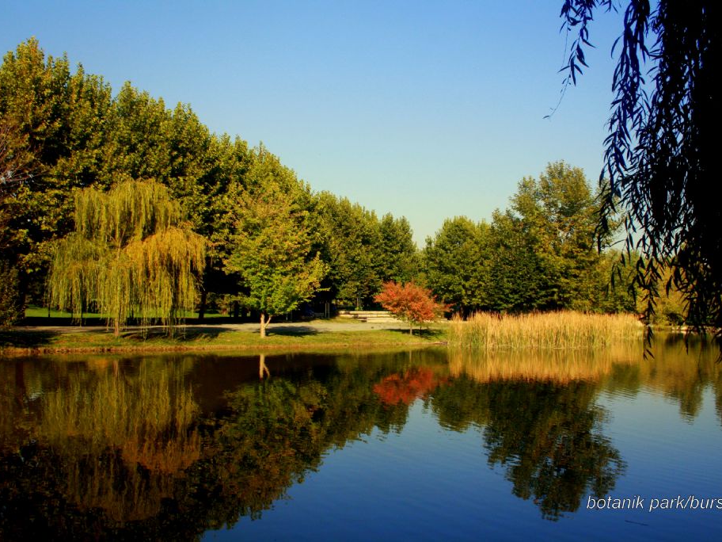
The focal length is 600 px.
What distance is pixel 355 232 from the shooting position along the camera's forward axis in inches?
2542

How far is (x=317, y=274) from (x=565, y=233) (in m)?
25.1

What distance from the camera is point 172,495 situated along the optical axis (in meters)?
10.9

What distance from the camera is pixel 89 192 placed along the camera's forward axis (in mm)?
32288

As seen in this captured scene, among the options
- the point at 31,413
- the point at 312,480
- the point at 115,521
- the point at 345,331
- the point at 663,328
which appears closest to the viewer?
the point at 115,521

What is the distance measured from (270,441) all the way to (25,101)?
88.8 ft

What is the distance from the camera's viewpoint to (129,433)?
1520 cm

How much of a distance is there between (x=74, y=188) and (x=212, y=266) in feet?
39.1

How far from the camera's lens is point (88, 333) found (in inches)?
1407

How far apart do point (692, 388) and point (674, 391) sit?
1.33 meters

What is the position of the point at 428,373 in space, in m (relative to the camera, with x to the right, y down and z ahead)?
(3.11, 4.71, 27.81)

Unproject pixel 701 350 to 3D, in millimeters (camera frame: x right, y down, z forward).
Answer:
(22014, 5153, 39242)

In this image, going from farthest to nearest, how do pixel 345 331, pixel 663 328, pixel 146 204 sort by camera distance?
pixel 663 328, pixel 345 331, pixel 146 204

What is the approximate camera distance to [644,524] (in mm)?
10362

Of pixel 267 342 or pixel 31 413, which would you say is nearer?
pixel 31 413

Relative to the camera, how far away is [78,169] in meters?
34.4

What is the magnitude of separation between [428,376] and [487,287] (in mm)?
30919

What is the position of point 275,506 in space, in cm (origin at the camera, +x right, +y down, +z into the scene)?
(-154, 422, 1084)

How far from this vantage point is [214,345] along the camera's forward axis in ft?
119

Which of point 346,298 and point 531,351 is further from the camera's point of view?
point 346,298

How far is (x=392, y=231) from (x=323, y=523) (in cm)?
6019

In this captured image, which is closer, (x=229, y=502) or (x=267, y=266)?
(x=229, y=502)

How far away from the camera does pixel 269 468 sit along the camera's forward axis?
501 inches
